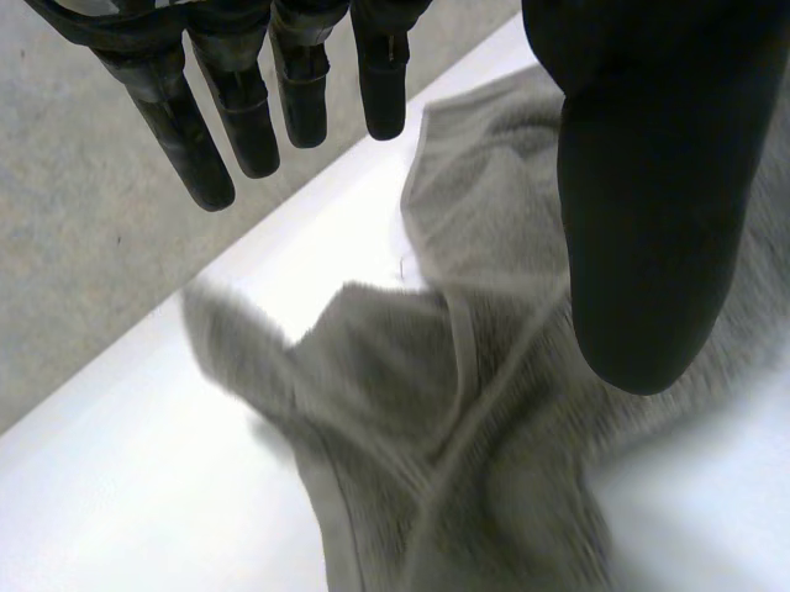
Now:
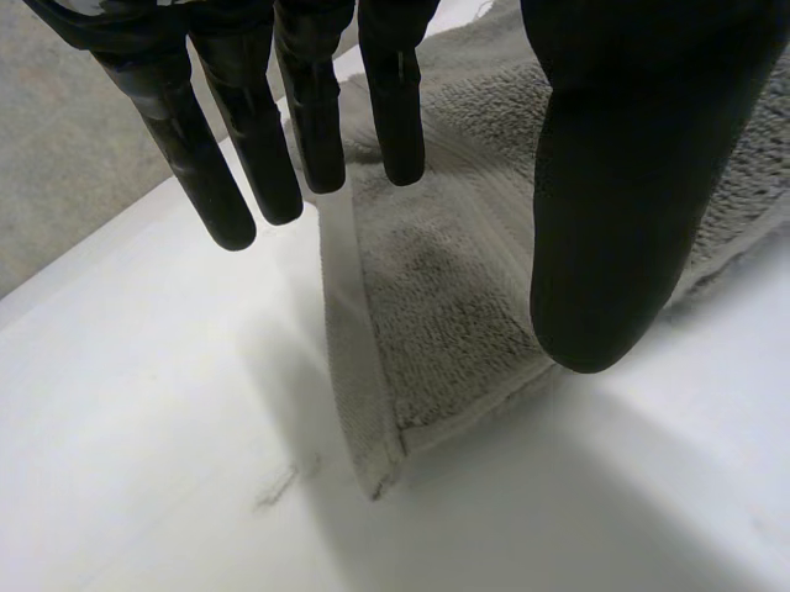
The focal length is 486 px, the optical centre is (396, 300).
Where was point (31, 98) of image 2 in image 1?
[8, 272]
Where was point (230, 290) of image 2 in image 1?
[156, 497]
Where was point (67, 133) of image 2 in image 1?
[41, 297]
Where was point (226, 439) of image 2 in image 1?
out of view
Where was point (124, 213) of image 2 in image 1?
[94, 363]
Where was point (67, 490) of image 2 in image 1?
out of view
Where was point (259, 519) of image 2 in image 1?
out of view
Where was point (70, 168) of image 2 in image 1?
[45, 327]
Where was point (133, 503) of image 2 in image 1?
out of view
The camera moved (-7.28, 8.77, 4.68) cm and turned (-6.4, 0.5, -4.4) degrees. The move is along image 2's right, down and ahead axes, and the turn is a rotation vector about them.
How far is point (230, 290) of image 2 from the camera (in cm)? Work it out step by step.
Match in image 1: (156, 497)
Lens distortion: small
Without the rotation = (156, 497) rotated by (6.4, -0.5, 4.4) degrees = (147, 419)
Disparity in y = 419 - 290 = 129 px
Pixels from centre = 419 - 300 = 119 px
Depth = (focal length * move down - pixels from centre * move ahead) / disparity = (486 * 8.77 - 119 * 4.68) / 129 = (4262.22 - 556.92) / 129 = 3705.3 / 129 = 28.7 cm
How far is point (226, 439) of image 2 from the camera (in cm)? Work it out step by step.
Match in image 1: out of view, so can't triangulate
Depth: about 18.9 cm
